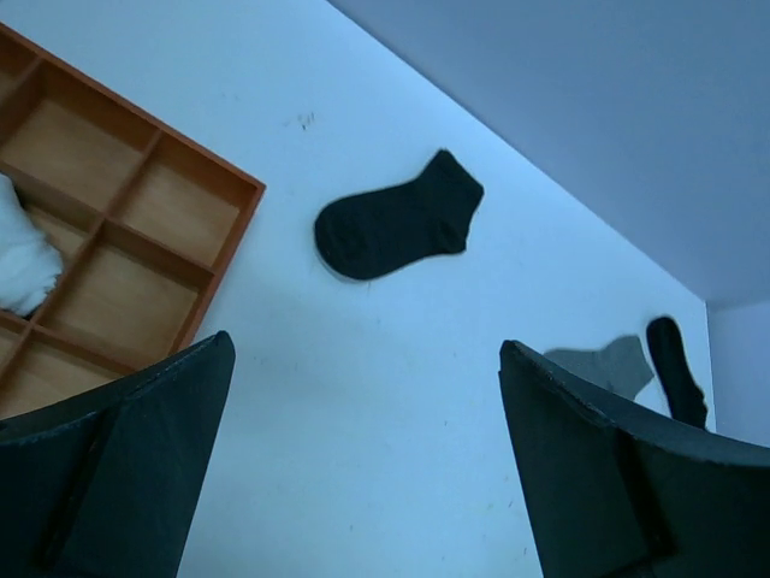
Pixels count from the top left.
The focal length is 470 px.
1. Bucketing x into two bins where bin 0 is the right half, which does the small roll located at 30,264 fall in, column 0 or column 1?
column 1
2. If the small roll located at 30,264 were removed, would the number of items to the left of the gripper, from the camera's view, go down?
yes
